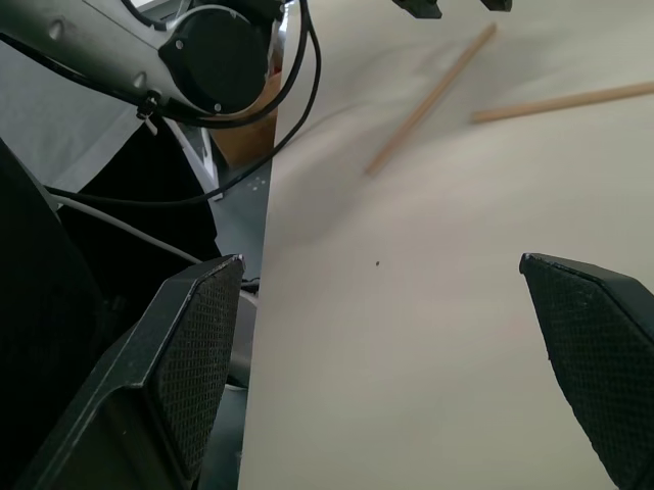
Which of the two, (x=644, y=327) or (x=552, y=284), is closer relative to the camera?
(x=644, y=327)

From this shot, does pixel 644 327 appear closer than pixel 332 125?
Yes

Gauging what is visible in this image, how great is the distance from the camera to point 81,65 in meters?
0.261

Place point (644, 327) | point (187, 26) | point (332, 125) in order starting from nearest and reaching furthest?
point (644, 327)
point (187, 26)
point (332, 125)

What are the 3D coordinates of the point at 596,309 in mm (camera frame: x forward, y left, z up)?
(74, -51, -12)

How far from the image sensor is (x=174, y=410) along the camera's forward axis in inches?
2.50

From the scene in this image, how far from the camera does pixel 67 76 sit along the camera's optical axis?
0.895 ft

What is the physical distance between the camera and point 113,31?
0.257 m

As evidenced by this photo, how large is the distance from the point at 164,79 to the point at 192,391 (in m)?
0.273

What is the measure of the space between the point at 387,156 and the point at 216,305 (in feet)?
0.913

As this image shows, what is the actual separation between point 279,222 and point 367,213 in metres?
0.074

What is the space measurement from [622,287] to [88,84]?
0.326 metres

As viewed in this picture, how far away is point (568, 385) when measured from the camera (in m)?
0.083

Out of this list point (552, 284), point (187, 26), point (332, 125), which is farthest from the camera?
point (332, 125)

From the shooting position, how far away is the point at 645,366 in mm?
62

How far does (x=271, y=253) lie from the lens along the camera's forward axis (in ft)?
1.015

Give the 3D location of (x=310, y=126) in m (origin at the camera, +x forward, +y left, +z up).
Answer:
(0.398, 0.011, 0.118)

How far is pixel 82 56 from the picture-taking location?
256mm

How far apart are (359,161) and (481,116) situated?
0.350 ft

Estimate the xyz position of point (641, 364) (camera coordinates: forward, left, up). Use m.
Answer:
(0.063, -0.050, -0.019)

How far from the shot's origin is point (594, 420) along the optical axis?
0.245 ft

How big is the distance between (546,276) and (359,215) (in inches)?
8.54

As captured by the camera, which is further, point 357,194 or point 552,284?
point 357,194
